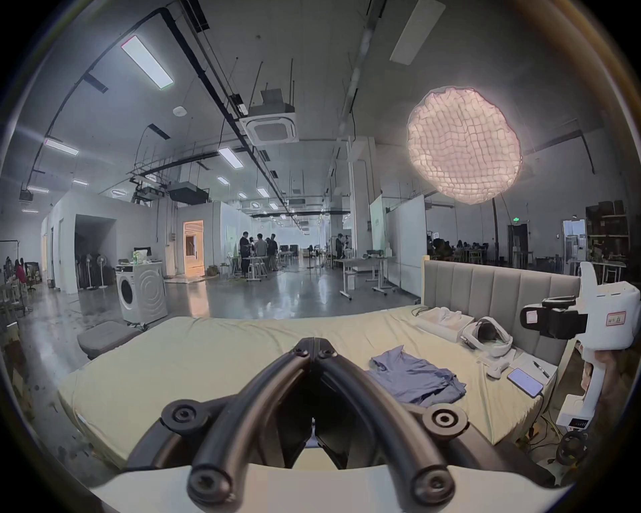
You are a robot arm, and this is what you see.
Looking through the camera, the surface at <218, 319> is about 117.5 centimeters away.
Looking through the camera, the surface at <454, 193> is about 115.3 centimeters away.
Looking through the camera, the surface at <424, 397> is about 41.9 centimeters away.
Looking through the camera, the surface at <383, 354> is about 70.8 centimeters away.
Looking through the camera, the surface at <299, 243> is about 728.4 centimeters away.
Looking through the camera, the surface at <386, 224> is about 440.8 centimeters away.
